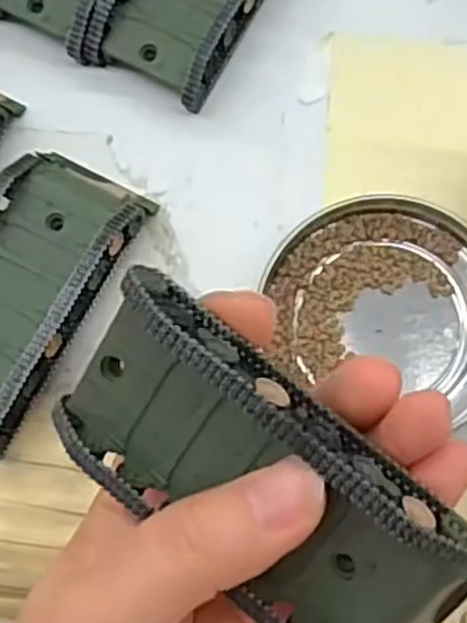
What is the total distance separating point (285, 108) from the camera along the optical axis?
0.878ft

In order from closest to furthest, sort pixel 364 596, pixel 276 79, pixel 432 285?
pixel 364 596, pixel 432 285, pixel 276 79

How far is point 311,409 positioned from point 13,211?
5.40 inches

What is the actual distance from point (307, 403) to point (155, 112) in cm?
15.0

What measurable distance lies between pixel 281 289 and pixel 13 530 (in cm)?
11.4

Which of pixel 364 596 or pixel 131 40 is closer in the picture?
pixel 364 596

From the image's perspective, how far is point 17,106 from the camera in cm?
27.4

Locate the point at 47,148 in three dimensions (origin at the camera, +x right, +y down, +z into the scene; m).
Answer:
(-0.063, -0.055, 0.271)

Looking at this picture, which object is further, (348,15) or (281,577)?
(348,15)

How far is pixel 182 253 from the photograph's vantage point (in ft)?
0.84

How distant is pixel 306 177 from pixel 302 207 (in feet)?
0.04

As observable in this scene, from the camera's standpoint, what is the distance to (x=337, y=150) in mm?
261

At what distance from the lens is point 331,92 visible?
267 millimetres

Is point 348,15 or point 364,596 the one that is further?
point 348,15

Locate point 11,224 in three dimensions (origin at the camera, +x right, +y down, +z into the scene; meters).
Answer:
(-0.071, -0.027, 0.248)

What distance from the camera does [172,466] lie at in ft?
0.54

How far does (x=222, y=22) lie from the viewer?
0.846 feet

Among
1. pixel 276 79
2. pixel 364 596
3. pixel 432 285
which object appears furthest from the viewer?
pixel 276 79

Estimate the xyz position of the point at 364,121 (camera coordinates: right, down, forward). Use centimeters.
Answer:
(4.5, -6.4, 26.3)

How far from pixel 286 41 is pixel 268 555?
192mm

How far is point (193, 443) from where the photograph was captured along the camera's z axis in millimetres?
162

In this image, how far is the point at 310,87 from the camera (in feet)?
0.88
